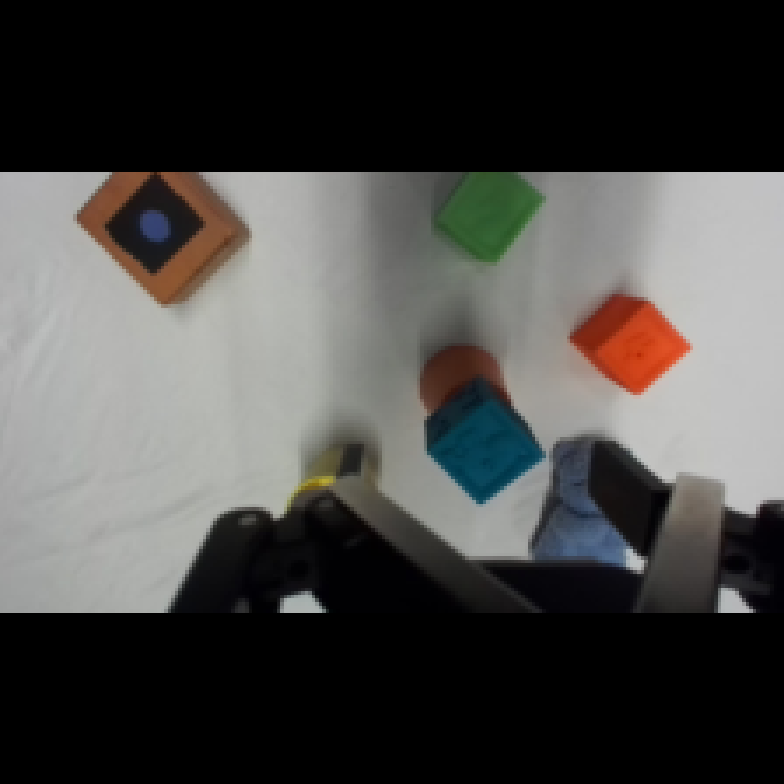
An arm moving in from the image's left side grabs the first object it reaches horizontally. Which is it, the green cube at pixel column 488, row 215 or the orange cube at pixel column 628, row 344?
the green cube
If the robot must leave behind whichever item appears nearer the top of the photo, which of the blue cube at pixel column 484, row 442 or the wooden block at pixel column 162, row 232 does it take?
the blue cube
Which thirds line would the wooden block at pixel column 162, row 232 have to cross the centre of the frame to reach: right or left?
right
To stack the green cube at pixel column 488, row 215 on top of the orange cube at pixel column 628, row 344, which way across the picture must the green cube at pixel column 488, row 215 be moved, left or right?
right
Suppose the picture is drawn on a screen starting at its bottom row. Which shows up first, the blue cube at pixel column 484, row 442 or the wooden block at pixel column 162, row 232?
the blue cube
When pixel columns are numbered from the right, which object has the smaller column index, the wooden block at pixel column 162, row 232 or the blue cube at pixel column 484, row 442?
the blue cube
